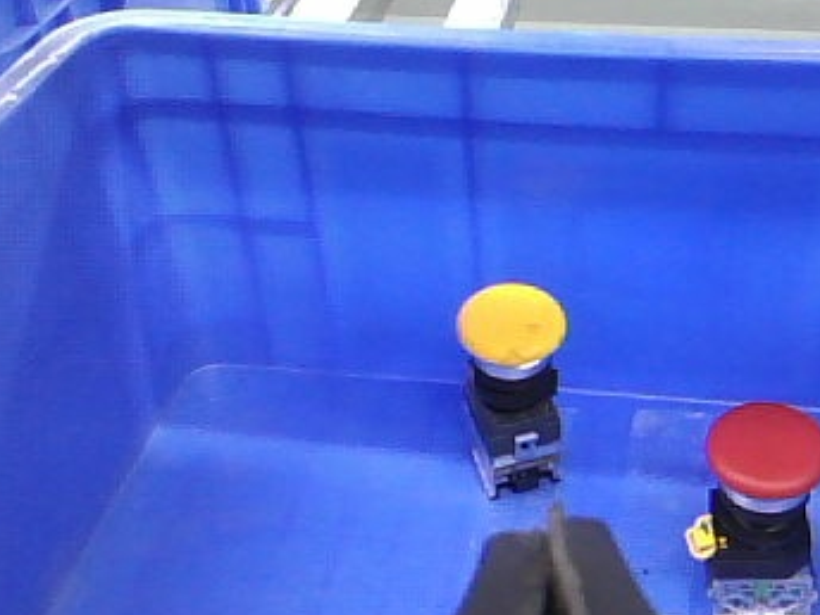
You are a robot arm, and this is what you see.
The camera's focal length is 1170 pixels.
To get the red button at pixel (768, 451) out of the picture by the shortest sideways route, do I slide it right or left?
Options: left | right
right
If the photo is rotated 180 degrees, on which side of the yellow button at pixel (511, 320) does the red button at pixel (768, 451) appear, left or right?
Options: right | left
left
